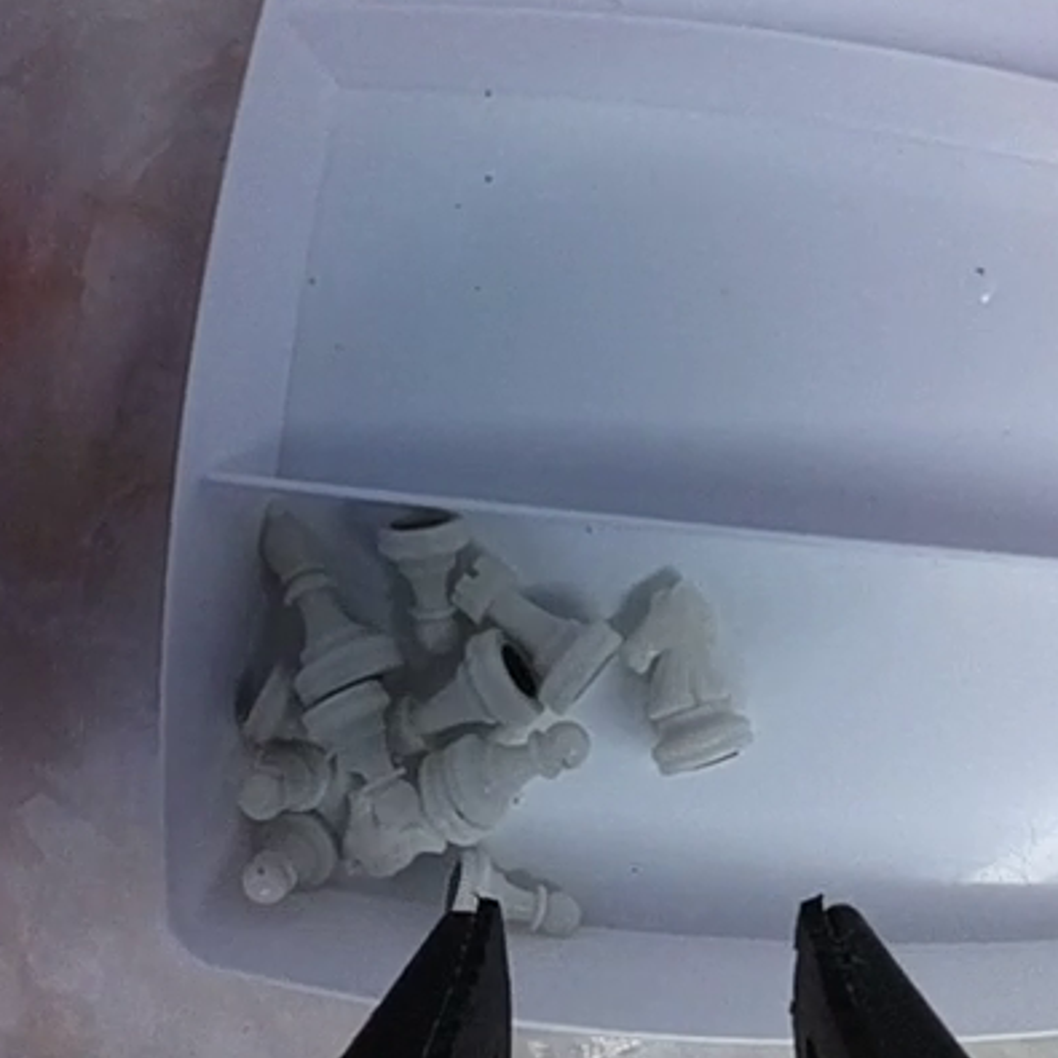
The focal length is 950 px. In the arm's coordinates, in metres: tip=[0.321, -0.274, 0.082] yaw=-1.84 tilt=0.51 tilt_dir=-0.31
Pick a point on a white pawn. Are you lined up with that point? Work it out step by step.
White pawn: at (571, 652)
Spot straight below the gripper: (639, 781)
Error right in the image ≈ -0.011 m
Error up in the image ≈ 0.025 m
Image right, in the arm's axes = (cos(yaw), sin(yaw)) = (cos(-1.84), sin(-1.84)) = (-0.266, -0.964)
Image up, in the arm's axes = (-sin(yaw), cos(yaw)) = (0.964, -0.266)
Move = error right × image right + error up × image up = -0.011 × (-0.266, -0.964) + 0.025 × (0.964, -0.266) = (0.027, 0.004) m
Target = tip + move = (0.321, -0.274) + (0.027, 0.004) = (0.348, -0.270) m
Distance to move = √(0.027² + 0.004²) = 0.027 m
Lined up (within 0.02 m)? 0.027 ≥ 0.02, so no
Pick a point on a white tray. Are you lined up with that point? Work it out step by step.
White tray: at (960, 360)
Spot straight below the gripper: (639, 781)
Error right in the image ≈ 0.062 m
Error up in the image ≈ 0.075 m
Image right, in the arm's axes = (cos(yaw), sin(yaw)) = (cos(-1.84), sin(-1.84)) = (-0.266, -0.964)
Image up, in the arm's axes = (-sin(yaw), cos(yaw)) = (0.964, -0.266)
Move = error right × image right + error up × image up = 0.062 × (-0.266, -0.964) + 0.075 × (0.964, -0.266) = (0.056, -0.080) m
Target = tip + move = (0.321, -0.274) + (0.056, -0.080) = (0.377, -0.354) m
Distance to move = √(0.056² + (-0.080)²) = 0.098 m
Lined up (within 0.02 m)? 0.098 ≥ 0.02, so no
